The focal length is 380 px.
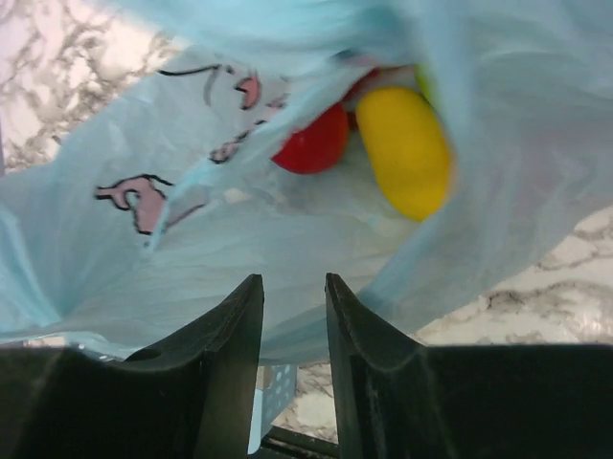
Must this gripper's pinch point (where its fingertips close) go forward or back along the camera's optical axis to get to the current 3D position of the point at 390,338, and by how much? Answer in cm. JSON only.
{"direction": "back", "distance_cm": 6.6}

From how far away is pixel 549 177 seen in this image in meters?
0.257

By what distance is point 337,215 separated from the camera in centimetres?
34.2

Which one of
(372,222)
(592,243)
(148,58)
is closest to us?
(592,243)

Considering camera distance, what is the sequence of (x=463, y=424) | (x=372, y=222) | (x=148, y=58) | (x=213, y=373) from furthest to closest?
(x=148, y=58), (x=372, y=222), (x=213, y=373), (x=463, y=424)

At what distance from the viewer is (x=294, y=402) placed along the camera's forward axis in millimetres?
394

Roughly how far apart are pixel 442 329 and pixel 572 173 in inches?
5.90

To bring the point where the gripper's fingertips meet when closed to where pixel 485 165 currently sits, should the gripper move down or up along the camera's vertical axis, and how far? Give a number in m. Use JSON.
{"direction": "up", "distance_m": 0.065}

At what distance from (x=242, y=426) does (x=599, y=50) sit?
0.300 meters

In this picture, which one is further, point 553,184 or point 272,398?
point 272,398

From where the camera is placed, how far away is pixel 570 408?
0.030m

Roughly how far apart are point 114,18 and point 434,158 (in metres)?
0.476

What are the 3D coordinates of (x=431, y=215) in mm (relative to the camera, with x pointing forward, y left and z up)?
(271, -88, 11)

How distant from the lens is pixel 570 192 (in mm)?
254

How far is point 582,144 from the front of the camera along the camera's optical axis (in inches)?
9.76

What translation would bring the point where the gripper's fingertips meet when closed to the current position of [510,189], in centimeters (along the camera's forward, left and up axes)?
(11.3, -14.8, 4.9)

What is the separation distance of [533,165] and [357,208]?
5.45 inches

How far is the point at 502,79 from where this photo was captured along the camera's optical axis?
0.865 ft

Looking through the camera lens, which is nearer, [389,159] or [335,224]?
[389,159]

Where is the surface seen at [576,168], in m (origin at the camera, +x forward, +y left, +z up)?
(0.250, -0.180, 0.042)

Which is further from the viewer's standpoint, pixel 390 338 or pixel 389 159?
pixel 389 159

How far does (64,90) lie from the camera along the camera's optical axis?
0.563 meters

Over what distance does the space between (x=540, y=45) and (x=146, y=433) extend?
12.42 inches

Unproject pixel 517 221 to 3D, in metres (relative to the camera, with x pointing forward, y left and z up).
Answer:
(0.269, -0.151, 0.007)

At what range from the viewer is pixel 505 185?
261mm

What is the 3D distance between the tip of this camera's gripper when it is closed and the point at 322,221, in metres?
0.197

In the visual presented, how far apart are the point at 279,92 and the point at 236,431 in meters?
0.194
